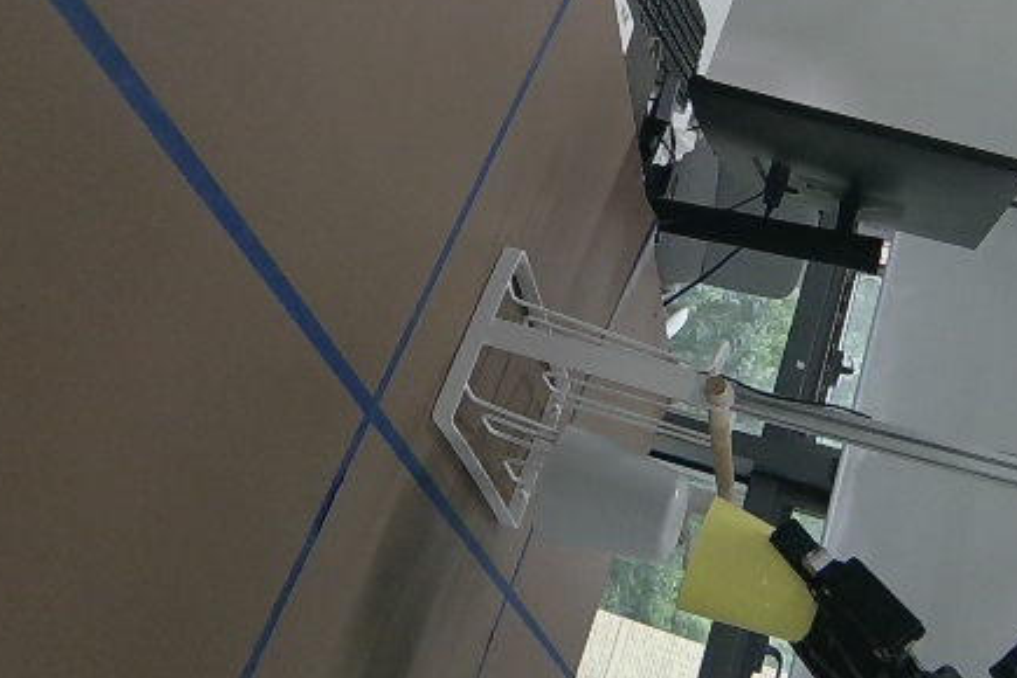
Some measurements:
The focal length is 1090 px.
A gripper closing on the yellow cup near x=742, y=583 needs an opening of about 3.0 in.
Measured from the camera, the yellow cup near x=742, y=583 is 27.0 in away.
